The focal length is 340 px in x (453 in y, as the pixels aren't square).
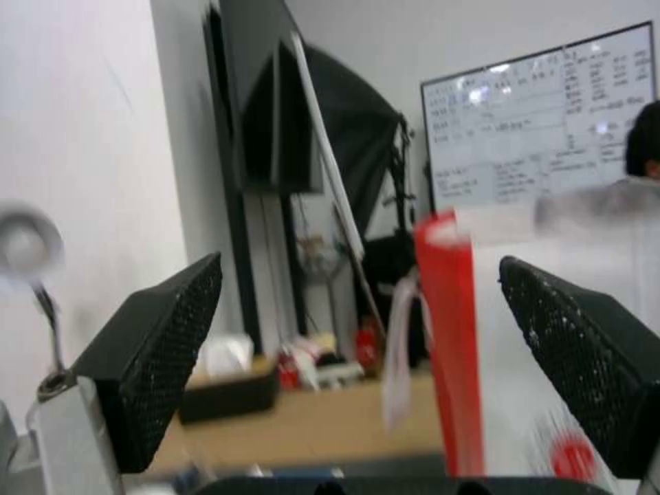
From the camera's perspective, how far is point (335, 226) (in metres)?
2.73

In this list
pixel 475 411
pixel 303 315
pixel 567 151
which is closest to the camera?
pixel 475 411

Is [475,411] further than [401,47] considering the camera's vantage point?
No

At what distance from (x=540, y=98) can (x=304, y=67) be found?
73.72 inches

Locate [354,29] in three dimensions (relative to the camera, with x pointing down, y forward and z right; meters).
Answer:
(-1.290, 2.607, 0.182)

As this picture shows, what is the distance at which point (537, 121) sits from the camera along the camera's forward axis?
2.25m

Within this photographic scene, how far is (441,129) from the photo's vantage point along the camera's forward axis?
2364 mm

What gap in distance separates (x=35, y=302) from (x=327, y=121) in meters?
1.01

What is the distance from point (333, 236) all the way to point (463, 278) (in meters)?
2.56

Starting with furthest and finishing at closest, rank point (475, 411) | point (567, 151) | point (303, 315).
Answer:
point (567, 151) > point (303, 315) > point (475, 411)

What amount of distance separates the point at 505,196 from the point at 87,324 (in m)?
2.42

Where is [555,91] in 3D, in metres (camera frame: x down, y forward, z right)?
(-0.792, 2.226, 1.510)

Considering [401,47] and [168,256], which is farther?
[401,47]

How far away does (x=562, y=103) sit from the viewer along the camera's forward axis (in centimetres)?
222.1

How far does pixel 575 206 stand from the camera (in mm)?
372

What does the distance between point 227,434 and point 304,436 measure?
0.18 meters

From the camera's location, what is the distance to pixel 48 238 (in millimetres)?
631

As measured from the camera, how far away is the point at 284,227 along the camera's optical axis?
1454 mm

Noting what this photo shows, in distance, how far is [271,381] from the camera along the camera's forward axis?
0.77 m

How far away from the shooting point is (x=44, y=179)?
0.91m

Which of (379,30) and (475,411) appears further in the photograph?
(379,30)

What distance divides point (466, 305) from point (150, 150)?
0.88 meters

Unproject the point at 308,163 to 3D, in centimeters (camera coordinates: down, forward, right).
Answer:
(-27.3, 143.1, -9.8)
